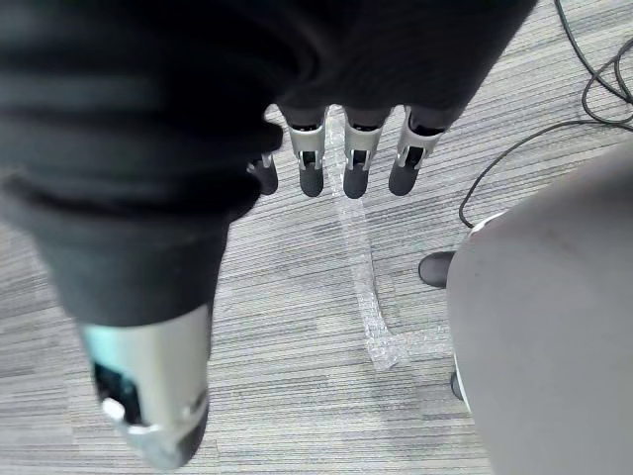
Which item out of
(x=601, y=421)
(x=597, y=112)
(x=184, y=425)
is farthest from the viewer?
(x=597, y=112)

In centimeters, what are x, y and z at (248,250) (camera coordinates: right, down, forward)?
(-14.5, 0.3, 72.3)

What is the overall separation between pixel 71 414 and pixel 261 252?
2.475 feet

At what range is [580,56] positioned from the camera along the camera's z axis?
556 mm

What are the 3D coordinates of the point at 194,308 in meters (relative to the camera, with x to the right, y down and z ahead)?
(-0.026, 0.013, 0.068)

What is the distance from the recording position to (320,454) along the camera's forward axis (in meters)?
0.644

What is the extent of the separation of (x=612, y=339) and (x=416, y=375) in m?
0.558

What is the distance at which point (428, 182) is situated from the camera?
62.4 cm

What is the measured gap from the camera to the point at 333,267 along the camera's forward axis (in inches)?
26.16

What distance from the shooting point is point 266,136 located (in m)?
0.063

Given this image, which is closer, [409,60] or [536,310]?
[409,60]

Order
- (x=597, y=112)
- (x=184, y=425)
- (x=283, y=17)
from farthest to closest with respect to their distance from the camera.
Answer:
(x=597, y=112), (x=184, y=425), (x=283, y=17)

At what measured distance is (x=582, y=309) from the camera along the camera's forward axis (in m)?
0.108

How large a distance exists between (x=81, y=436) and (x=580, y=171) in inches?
47.08

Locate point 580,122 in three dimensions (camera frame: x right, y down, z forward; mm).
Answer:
(513, -241, 559)

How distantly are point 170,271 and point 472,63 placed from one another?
8.2 centimetres

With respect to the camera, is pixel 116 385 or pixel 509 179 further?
pixel 509 179

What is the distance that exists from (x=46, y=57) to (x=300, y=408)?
73.2 cm

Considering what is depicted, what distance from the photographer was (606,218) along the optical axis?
0.100m

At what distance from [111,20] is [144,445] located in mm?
86

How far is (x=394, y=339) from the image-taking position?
0.615 m

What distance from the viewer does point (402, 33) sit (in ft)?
0.197
